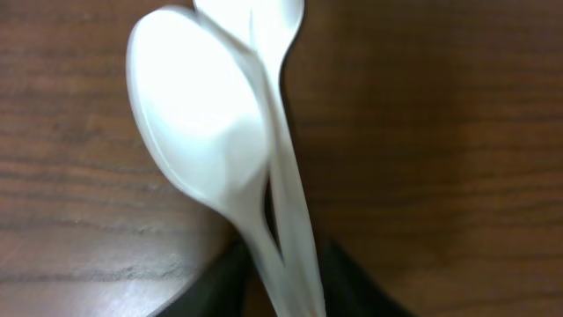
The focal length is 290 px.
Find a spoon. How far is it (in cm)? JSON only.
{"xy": [204, 135], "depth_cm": 9.5}
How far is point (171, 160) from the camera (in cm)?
9.5
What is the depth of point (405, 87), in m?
0.105
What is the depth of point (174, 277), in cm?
9.8
